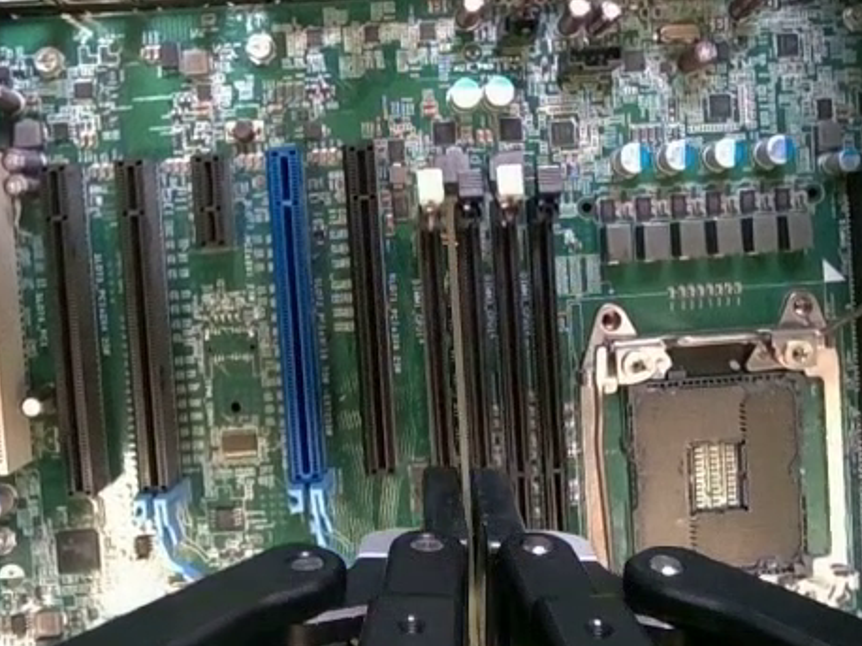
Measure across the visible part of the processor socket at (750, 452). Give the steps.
Real span ≈ 7.9 cm
Opposite edges: (582, 464), (845, 446)
Span in pixels = √((845 − 582)² + (464 − 446)²) = 264 px
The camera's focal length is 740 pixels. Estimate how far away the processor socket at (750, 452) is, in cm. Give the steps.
Distance = focal length × real span ÷ span in pixels = 740 × 7.9 ÷ 264 = 22.1 cm
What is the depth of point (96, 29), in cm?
20.7
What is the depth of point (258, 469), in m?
0.21
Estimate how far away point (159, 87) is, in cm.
20.8
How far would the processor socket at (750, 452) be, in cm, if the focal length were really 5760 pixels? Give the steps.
Distance = focal length × real span ÷ span in pixels = 5760 × 7.9 ÷ 264 = 172.4 cm
